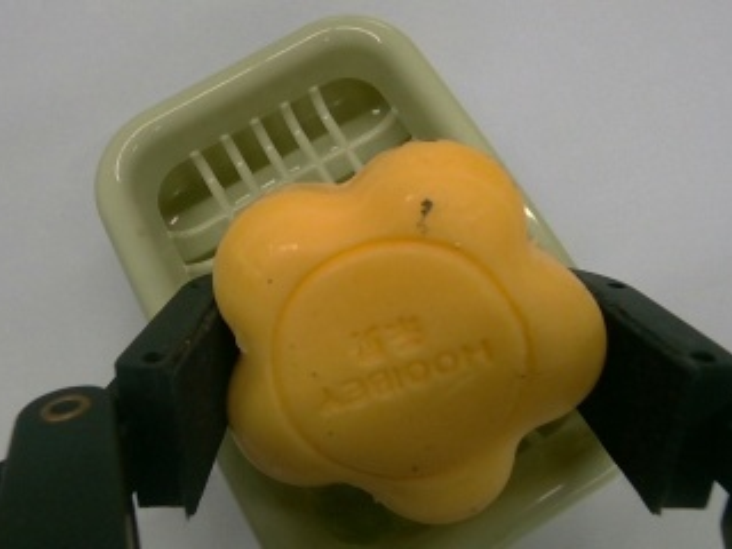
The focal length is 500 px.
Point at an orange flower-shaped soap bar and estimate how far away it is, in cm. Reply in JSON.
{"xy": [417, 325], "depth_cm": 6.8}
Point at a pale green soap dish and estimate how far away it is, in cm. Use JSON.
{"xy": [339, 94], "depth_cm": 13.2}
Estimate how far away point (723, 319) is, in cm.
13.2
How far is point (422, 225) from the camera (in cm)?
6.6
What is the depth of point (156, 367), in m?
0.06
